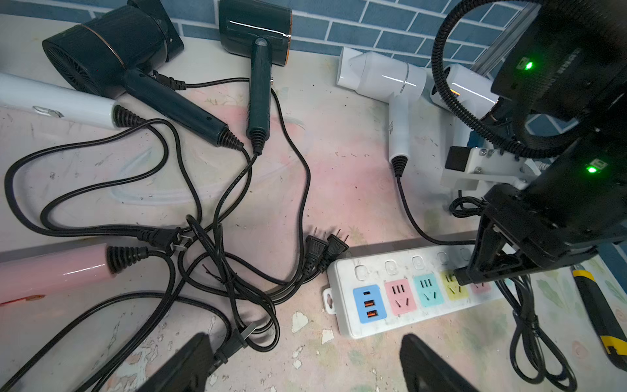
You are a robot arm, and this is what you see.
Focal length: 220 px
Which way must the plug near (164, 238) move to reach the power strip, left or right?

right

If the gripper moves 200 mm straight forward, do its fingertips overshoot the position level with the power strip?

Yes

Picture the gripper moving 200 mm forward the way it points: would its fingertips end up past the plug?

Yes

